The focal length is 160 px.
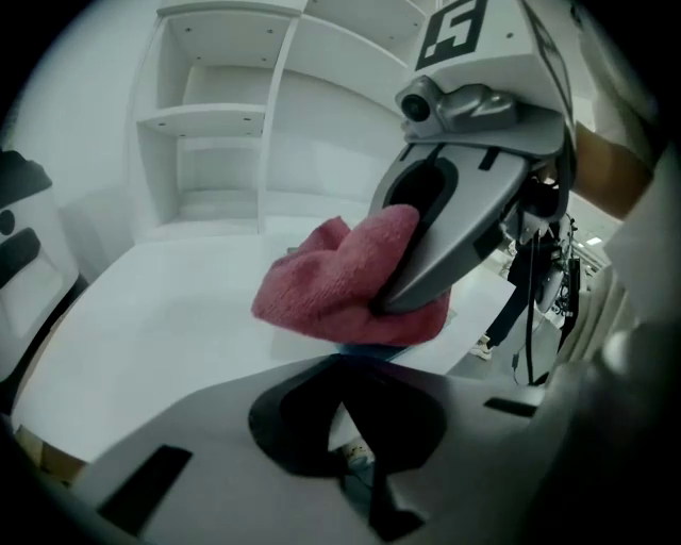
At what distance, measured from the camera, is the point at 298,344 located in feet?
0.39

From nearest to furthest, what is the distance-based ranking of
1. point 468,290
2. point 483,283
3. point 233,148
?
point 468,290
point 483,283
point 233,148

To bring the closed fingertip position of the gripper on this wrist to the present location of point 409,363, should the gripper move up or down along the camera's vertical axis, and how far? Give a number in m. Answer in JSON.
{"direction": "down", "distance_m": 0.020}

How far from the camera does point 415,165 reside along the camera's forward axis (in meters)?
0.10

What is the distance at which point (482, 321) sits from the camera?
0.592 ft

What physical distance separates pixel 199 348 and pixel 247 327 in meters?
0.04

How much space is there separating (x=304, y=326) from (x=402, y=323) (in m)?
0.07

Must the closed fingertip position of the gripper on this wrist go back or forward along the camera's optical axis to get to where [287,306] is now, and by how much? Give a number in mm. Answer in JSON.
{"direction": "back", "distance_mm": 38}

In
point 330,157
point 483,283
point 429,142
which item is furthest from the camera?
point 330,157

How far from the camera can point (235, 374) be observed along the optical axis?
0.09 metres

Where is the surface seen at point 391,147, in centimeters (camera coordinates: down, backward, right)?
(-57.2, -58.9, 23.9)

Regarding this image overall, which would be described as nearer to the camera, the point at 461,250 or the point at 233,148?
the point at 461,250

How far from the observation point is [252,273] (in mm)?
195

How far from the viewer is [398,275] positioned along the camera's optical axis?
0.320 ft

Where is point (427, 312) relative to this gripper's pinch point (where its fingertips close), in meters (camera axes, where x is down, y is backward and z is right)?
(-0.024, -0.003, 0.061)

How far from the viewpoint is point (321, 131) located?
0.46 m

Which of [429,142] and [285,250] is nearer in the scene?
[429,142]

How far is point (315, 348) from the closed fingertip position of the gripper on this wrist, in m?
0.03

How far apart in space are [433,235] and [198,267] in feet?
0.88

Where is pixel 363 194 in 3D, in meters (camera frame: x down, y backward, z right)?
(-0.360, -0.668, 0.114)

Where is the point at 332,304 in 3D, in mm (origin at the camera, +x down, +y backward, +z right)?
(15, -80, -3)

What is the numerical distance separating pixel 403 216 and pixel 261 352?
132 mm

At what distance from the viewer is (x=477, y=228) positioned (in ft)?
0.21

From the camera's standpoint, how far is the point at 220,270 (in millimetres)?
186

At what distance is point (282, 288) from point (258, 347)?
0.228ft

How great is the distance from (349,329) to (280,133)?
62.4cm
